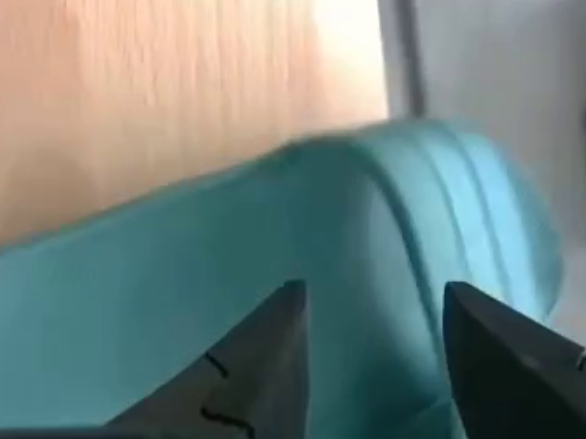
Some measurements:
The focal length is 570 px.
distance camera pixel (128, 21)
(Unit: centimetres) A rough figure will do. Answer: 16 cm
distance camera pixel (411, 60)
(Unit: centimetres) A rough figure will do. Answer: 170 cm
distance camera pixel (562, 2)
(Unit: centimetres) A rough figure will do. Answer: 222 cm
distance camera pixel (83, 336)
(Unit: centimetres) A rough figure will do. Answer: 14 cm
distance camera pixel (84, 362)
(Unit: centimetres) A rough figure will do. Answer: 14 cm
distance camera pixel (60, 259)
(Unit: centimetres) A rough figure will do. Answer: 14 cm
